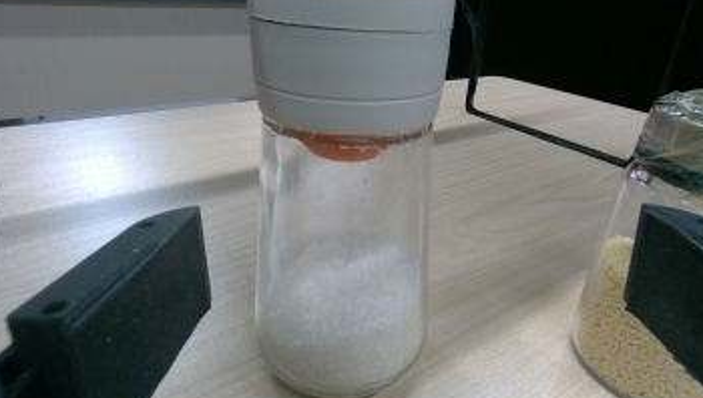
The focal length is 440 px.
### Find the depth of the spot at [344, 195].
125 millimeters

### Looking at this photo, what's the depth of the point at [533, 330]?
194 millimeters

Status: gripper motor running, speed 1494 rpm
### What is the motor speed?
1494 rpm

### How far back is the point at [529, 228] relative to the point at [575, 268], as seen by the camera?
37 millimeters

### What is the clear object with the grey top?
A glass seasoning jar

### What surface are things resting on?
They are on a light wood-grain tabletop.

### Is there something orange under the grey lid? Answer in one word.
Yes

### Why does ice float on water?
Ice floats because it is less dense than liquid water.

